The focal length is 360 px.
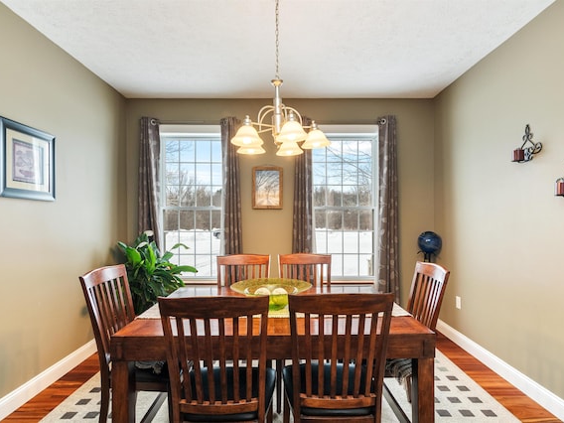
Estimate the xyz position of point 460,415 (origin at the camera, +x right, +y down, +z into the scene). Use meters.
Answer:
(1.18, 1.35, 2.36)

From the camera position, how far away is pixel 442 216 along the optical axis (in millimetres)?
4134

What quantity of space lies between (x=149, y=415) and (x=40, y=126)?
231 centimetres

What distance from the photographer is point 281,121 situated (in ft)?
7.61

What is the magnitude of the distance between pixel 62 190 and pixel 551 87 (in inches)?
153

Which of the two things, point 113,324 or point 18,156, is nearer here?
point 113,324

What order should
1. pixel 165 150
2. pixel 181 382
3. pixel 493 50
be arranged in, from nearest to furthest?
pixel 181 382
pixel 493 50
pixel 165 150

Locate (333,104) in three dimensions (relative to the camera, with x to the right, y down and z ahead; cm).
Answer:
(62, -129, 434)

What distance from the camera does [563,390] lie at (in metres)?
2.33

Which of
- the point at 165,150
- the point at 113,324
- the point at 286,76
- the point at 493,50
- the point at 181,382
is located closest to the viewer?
the point at 181,382

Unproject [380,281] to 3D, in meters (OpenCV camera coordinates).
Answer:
(1.15, 0.82, 4.17)

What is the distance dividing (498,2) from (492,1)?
6cm

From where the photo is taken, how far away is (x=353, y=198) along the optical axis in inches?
177

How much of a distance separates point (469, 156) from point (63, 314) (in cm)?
404

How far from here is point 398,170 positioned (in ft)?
14.2

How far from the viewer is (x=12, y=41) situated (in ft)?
8.47

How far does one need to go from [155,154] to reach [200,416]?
331cm

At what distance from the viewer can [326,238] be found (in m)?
4.48

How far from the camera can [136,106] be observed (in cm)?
437

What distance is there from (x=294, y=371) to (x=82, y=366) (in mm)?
2585

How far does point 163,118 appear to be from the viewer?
14.3 ft

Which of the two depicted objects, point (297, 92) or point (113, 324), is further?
point (297, 92)

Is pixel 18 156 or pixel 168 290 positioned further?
pixel 168 290
